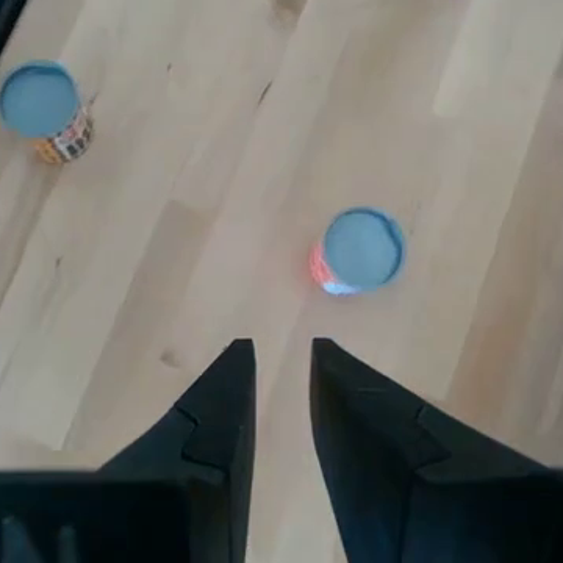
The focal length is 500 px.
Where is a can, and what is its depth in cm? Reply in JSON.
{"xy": [41, 107], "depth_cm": 39.1}
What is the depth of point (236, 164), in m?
0.445
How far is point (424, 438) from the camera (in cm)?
6.3
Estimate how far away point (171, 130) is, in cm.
44.7
